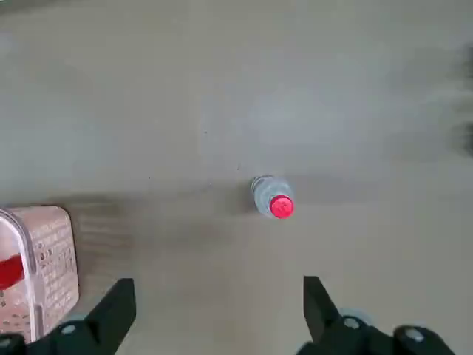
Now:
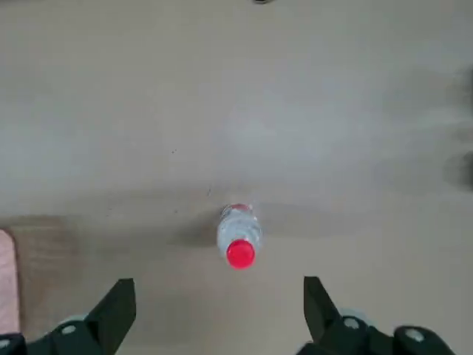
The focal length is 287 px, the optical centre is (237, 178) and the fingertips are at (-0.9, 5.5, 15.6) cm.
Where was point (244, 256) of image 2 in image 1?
[286, 208]
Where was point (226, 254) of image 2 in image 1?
[269, 208]
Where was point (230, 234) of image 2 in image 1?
[269, 192]
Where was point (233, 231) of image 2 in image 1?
[272, 190]
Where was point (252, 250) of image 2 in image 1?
[291, 203]
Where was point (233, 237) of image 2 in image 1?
[273, 194]
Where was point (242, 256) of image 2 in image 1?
[284, 208]
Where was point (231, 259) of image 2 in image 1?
[275, 211]
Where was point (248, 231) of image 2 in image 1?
[285, 190]
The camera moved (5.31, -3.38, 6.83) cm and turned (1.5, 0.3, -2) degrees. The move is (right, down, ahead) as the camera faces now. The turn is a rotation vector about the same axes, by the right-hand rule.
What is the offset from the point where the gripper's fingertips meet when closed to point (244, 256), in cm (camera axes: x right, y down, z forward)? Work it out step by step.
In image 1: (286, 208)
Lens distortion: small
Corrected for the turn = (286, 208) rotated by (-1.5, -0.3, 2) degrees = (283, 217)
Parallax in x = 283 − 244 = 39 px
Pixels from centre = 283 − 237 = 46 px
Depth = (focal length × move right − pixels from centre × move ahead) ÷ parallax = (287 × 5.31 − 46 × 6.83) ÷ 39 = (1523.97 − 314.18) ÷ 39 = 1209.79 ÷ 39 = 31.0 cm
Right of the camera = (x − centre x) × depth ÷ focal length = (244 − 237) × 31.0 ÷ 287 = 0.8 cm
Down from the camera = (y − centre y) × depth ÷ focal length = (256 − 178) × 31.0 ÷ 287 = 8.4 cm
From the fingertips = (right, down, depth) − fingertips = (0.8, 8.4, 31.0) − (-0.9, 5.5, 15.6) = (1.7, 2.9, 15.4) cm
Between the fingers? no
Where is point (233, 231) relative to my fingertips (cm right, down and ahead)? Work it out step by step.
In image 1: (272, 190)
Lens distortion: small
Corrected for the turn = (272, 190) rotated by (-1.5, -0.3, 2) degrees = (270, 199)
Parallax in x = 270 − 233 = 37 px
Pixels from centre = 270 − 237 = 33 px
Depth = (focal length × move right − pixels from centre × move ahead) ÷ parallax = (287 × 5.31 − 33 × 6.83) ÷ 37 = (1523.97 − 225.39) ÷ 37 = 1298.58 ÷ 37 = 35.1 cm
Right of the camera = (x − centre x) × depth ÷ focal length = (233 − 237) × 35.1 ÷ 287 = -0.5 cm
Down from the camera = (y − centre y) × depth ÷ focal length = (231 − 178) × 35.1 ÷ 287 = 6.5 cm
From the fingertips = (right, down, depth) − fingertips = (-0.5, 6.5, 35.1) − (-0.9, 5.5, 15.6) = (0.4, 1.0, 19.5) cm
Between the fingers? no
